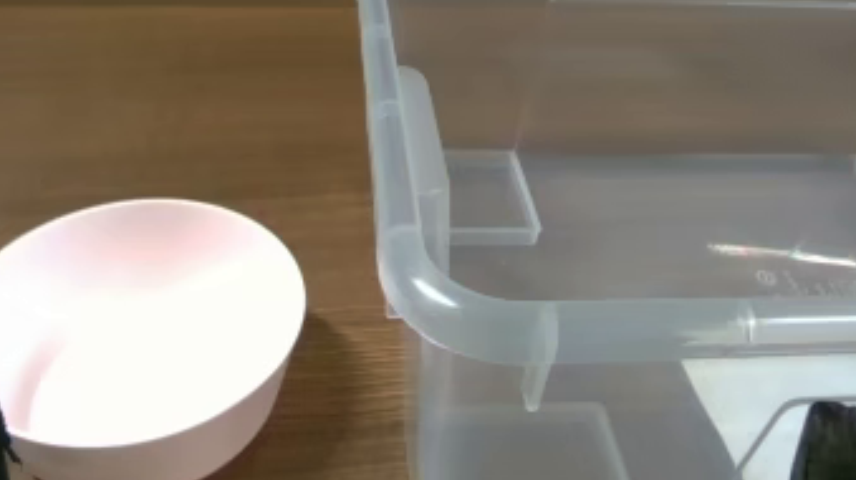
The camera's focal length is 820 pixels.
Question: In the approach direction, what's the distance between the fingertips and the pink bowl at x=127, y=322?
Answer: Still 8 inches.

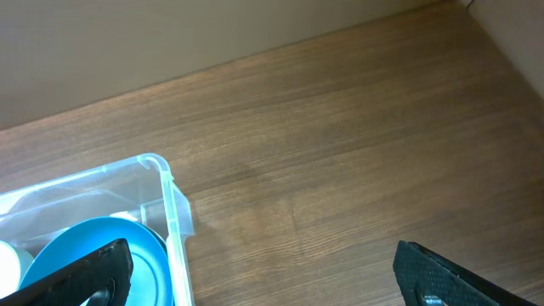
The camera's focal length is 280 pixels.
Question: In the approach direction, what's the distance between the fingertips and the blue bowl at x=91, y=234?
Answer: Still 9 inches.

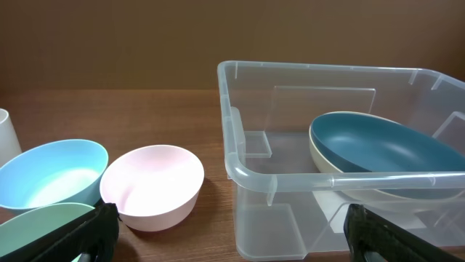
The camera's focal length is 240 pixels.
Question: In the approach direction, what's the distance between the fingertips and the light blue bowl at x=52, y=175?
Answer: Still 8 inches.

